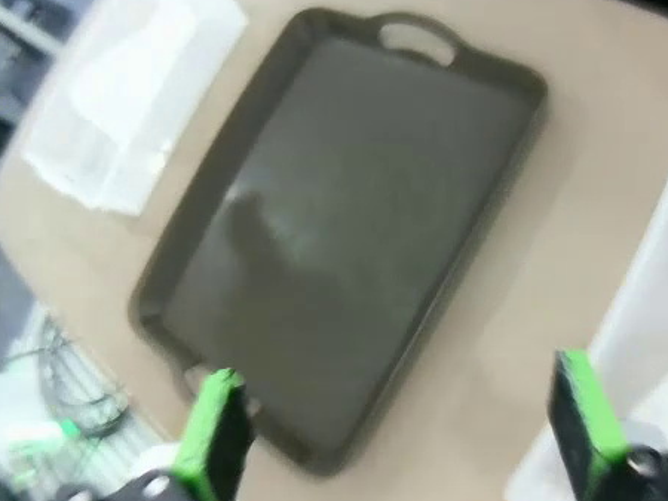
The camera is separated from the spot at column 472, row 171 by 43.8 cm.
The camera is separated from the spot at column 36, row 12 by 244.7 cm.
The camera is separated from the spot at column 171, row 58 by 58.2 cm.
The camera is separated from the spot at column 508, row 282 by 40.7 cm.
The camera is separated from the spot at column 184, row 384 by 48.3 cm.
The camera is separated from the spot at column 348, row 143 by 49.7 cm.
